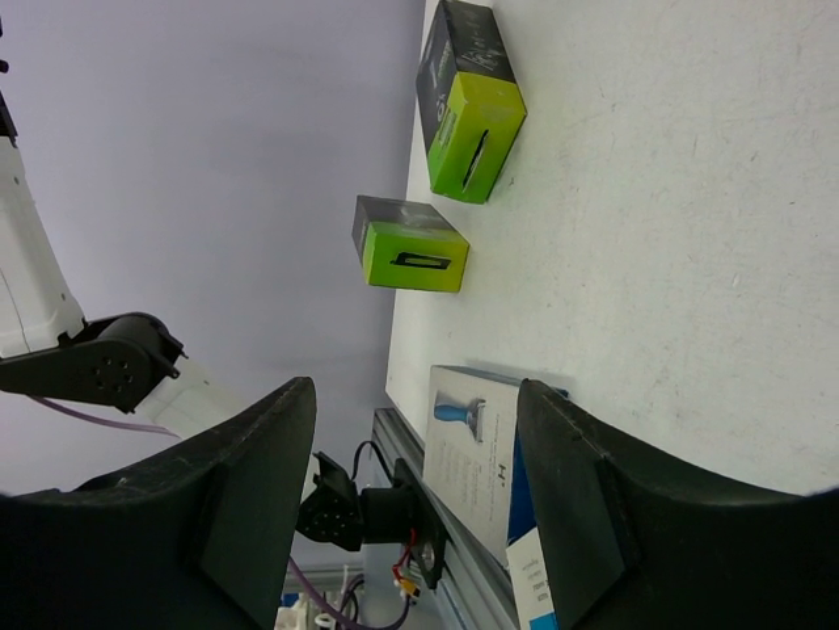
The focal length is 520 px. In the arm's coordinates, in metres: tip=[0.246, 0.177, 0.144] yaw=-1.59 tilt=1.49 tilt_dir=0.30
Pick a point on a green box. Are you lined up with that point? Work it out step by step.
Green box: pixel (473, 112)
Spot straight below the gripper: (794, 403)
Error right in the image ≈ -0.161 m
Error up in the image ≈ 0.262 m
Image right, in the arm's axes = (cos(yaw), sin(yaw)) = (cos(-1.59), sin(-1.59)) = (-0.019, -1.000)
Image up, in the arm's axes = (-sin(yaw), cos(yaw)) = (1.000, -0.019)
Move = error right × image right + error up × image up = -0.161 × (-0.019, -1.000) + 0.262 × (1.000, -0.019) = (0.265, 0.156) m
New position = tip + move = (0.246, 0.177) + (0.265, 0.156) = (0.511, 0.333) m
Length of the move = √(0.265² + 0.156²) = 0.308 m
Lined up (within 0.02 m)? 0.308 ≥ 0.02, so no
